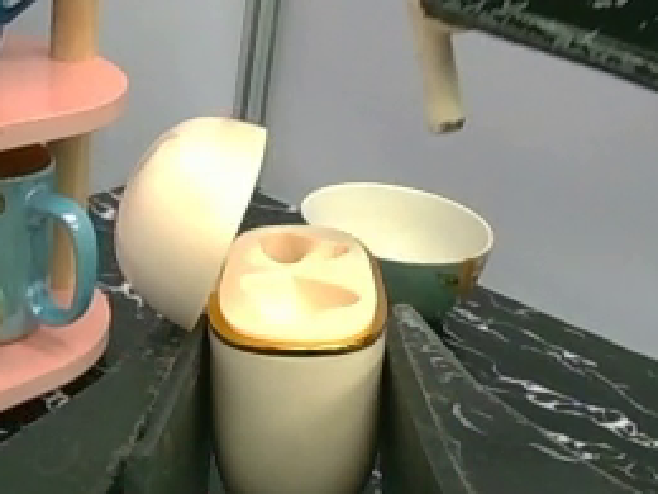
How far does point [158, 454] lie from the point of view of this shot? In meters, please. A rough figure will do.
0.09 meters
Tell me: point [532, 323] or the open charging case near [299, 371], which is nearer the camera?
the open charging case near [299, 371]
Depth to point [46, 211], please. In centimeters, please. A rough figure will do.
58 centimeters
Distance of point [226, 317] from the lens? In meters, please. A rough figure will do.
0.12 meters
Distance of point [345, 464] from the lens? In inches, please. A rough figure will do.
5 inches
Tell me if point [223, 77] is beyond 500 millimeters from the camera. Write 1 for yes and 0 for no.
1
